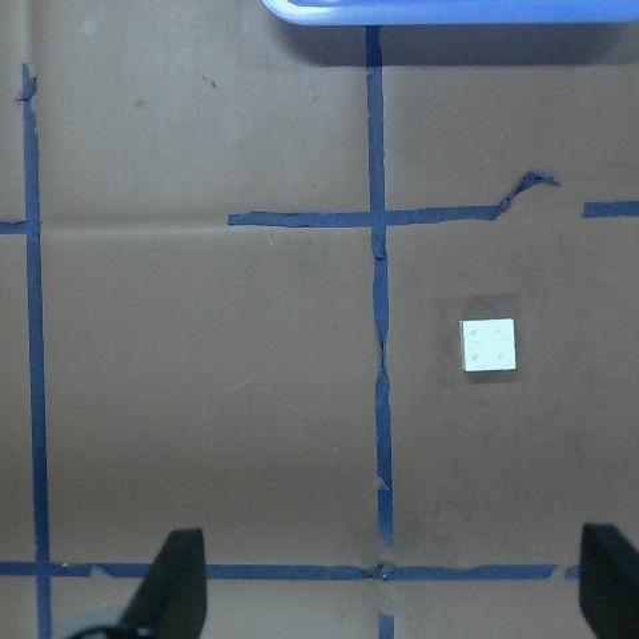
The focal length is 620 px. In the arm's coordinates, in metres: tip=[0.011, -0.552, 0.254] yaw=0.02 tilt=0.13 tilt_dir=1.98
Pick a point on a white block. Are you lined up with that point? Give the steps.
White block: pixel (487, 338)
Spot straight below the gripper: (382, 415)
Error right in the image ≈ 0.068 m
Error up in the image ≈ 0.052 m
Image right, in the arm's axes = (cos(yaw), sin(yaw)) = (cos(0.02), sin(0.02)) = (1.000, 0.020)
Image up, in the arm's axes = (-sin(yaw), cos(yaw)) = (-0.020, 1.000)
Move = error right × image right + error up × image up = 0.068 × (1.000, 0.020) + 0.052 × (-0.020, 1.000) = (0.067, 0.053) m
Target = tip + move = (0.011, -0.552) + (0.067, 0.053) = (0.078, -0.499) m
Length of the move = √(0.067² + 0.053²) = 0.085 m
Lined up (within 0.02 m)? 0.085 ≥ 0.02, so no
